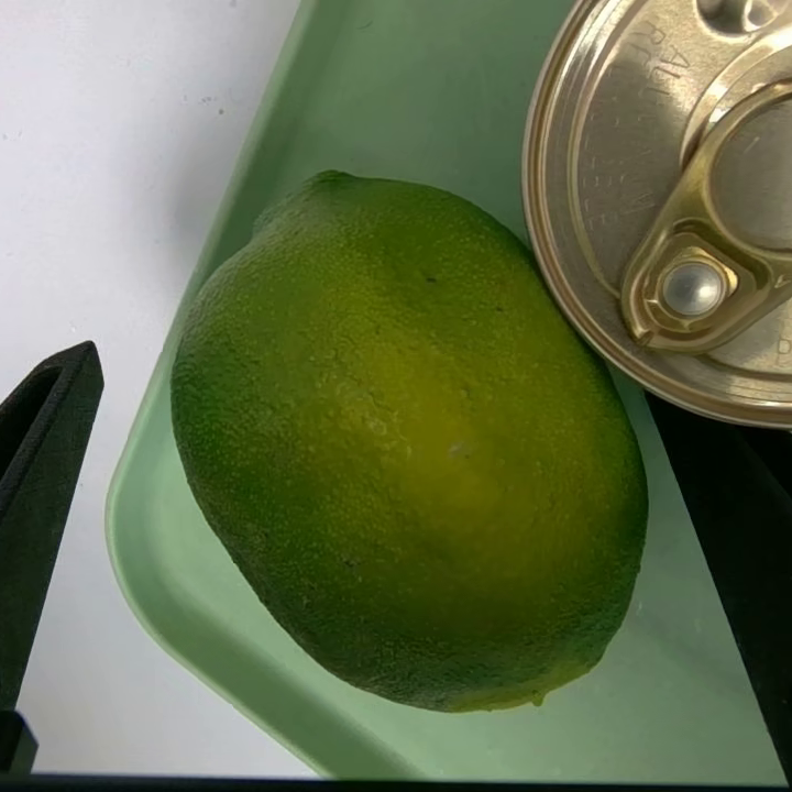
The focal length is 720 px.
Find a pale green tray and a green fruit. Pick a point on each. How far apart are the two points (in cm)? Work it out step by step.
Pale green tray: at (404, 73), depth ≈ 13.0 cm
Green fruit: at (408, 441), depth ≈ 7.7 cm
Offset in the image plane ≈ 6.5 cm
Depth offset = 13.0 − 7.7 = 5.3 cm
Total distance = √(offset in the image plane² + depth offset²) = √(6.5² + 5.3²) = 8.4 cm
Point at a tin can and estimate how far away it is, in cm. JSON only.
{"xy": [766, 150], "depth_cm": 8.3}
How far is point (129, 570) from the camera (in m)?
0.18
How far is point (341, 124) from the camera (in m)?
0.14
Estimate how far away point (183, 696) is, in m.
0.20
